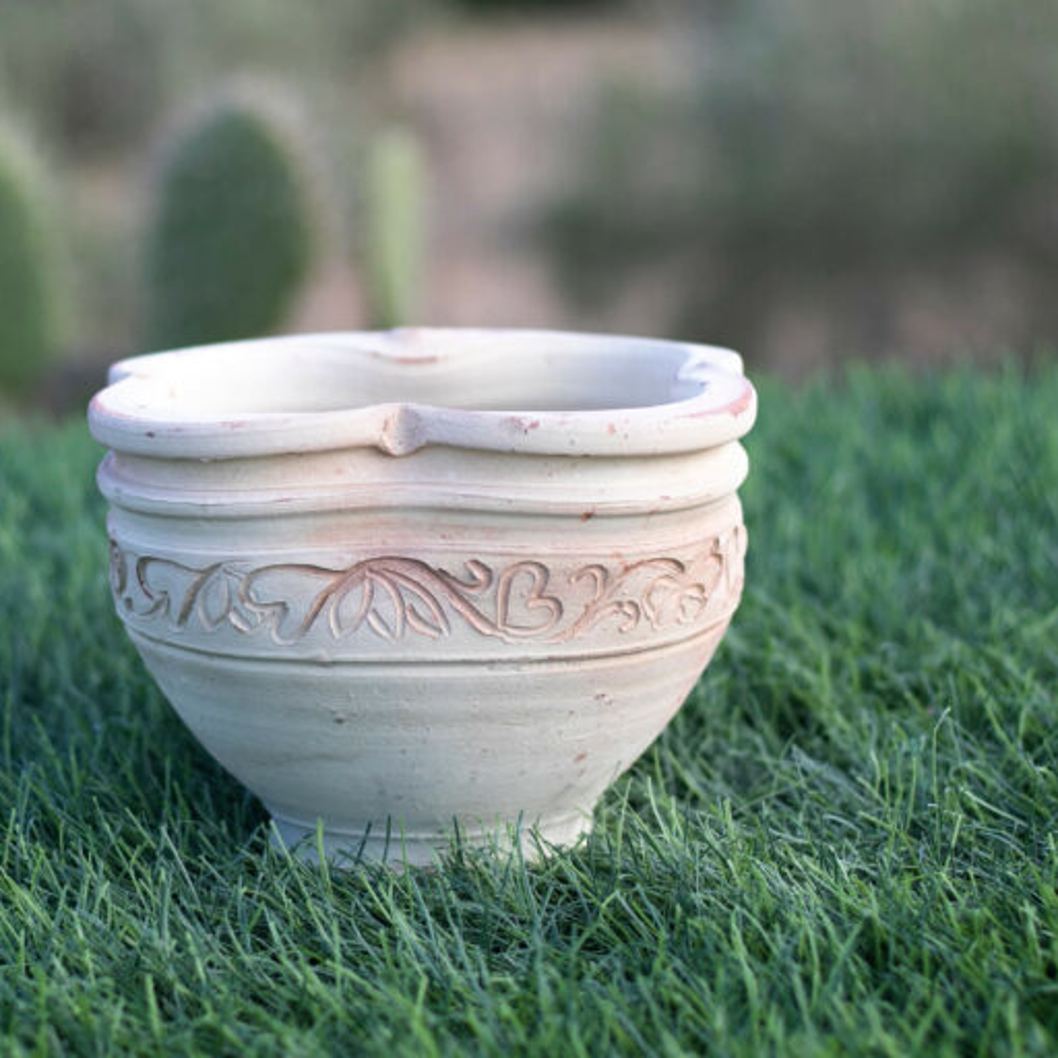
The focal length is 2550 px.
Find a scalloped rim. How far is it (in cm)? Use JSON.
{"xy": [412, 428], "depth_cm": 93.3}
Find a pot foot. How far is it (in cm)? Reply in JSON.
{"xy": [422, 842], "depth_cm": 99.9}
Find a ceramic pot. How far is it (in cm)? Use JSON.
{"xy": [424, 567], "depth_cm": 93.8}
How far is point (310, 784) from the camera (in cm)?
98.3
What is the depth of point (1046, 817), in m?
1.02
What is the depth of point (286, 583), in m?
0.94
